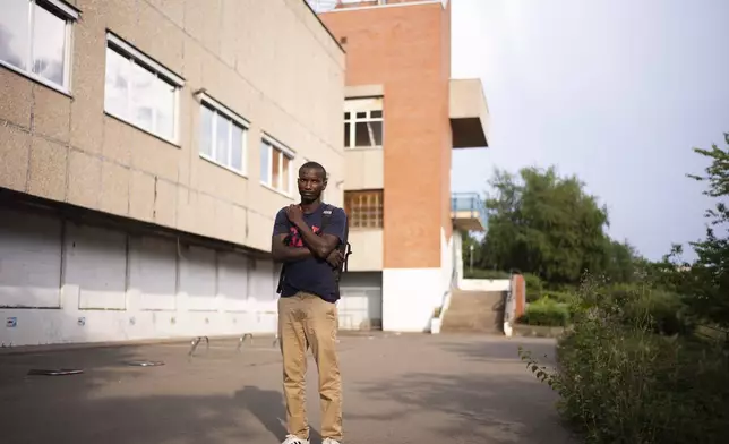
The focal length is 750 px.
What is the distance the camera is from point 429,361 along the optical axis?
1355cm

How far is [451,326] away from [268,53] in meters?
14.9

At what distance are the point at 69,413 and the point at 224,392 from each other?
211cm

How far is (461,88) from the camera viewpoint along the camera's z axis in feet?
122

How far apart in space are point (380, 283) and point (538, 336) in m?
9.98

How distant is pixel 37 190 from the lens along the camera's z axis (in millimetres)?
12750

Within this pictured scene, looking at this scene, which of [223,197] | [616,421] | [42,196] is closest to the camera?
[616,421]

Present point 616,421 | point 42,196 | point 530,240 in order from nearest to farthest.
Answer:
point 616,421 → point 42,196 → point 530,240

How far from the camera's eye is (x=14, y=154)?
12156 millimetres

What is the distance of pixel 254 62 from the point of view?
23.0 metres

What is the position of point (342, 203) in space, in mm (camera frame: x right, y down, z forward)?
(-1031, -872, 35031)

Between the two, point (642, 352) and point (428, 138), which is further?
point (428, 138)

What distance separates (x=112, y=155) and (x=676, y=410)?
13.0 m

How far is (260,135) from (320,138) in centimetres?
646

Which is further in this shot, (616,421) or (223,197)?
(223,197)

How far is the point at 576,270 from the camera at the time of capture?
49.6 m

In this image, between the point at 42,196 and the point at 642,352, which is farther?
the point at 42,196

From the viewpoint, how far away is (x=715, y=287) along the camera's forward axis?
5.99 m

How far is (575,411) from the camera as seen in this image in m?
6.01

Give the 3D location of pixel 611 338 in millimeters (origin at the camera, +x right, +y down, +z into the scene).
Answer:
(1875, 879, 5684)

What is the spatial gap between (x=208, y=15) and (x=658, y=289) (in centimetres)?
1594

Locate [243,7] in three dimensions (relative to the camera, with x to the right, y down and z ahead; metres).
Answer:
(-3.57, -6.36, 22.22)

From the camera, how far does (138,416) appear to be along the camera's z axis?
6305 mm
